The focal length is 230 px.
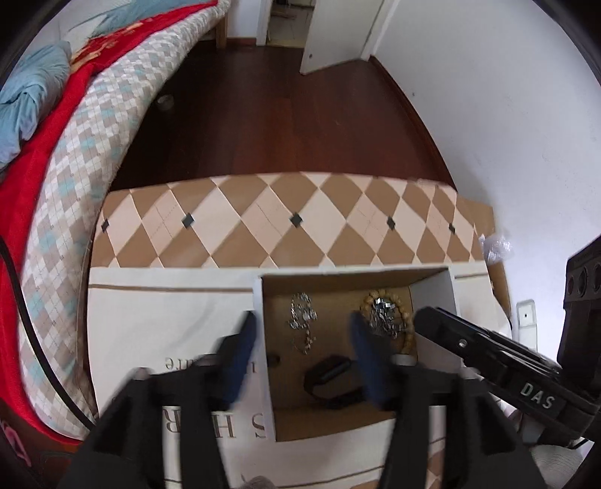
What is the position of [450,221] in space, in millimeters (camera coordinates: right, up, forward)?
(232, 52, 305)

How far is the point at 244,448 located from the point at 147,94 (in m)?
0.657

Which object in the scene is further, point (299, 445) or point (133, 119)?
point (133, 119)

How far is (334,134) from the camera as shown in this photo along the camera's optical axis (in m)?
0.943

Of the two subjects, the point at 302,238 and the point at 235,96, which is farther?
the point at 235,96

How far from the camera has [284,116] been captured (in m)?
0.931

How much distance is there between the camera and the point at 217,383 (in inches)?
2.91

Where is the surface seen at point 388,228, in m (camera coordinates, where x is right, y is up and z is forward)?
(0.109, 0.033, 0.274)

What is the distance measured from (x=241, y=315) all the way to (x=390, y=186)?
255 millimetres

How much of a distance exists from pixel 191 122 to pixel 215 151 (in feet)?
0.852

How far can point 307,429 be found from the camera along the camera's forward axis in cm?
13.7

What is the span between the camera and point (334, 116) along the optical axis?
99.2cm

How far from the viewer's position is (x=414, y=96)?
1.050 meters

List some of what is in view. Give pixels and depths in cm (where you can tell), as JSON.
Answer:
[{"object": "checked cloth", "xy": [263, 222], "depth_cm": 24.6}, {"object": "black band", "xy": [327, 374]}, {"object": "wooden bead bracelet", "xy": [408, 316]}, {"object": "small dark ring", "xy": [274, 361]}, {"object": "open cardboard box", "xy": [259, 301], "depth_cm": 15.0}]

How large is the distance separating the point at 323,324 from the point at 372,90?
1.566m

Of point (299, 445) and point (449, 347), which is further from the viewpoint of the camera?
point (299, 445)

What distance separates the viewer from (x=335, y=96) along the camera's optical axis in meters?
1.069

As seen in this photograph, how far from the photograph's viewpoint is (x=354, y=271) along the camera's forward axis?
0.558ft
